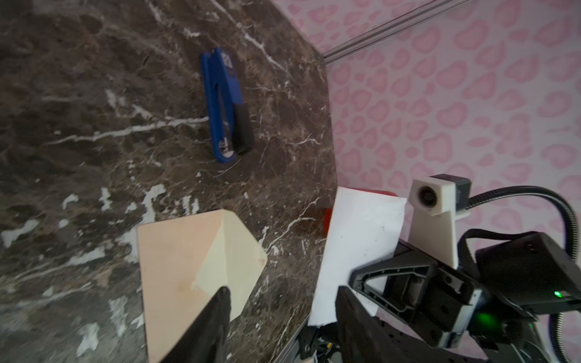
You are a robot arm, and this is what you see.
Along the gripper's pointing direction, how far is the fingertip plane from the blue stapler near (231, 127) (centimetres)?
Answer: That'd be 22.9cm.
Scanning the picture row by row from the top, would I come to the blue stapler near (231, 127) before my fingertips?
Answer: Yes.
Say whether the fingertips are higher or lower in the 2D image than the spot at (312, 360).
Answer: The fingertips are higher in the 2D image.
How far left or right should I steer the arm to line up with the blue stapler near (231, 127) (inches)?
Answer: That's 2.7in left.
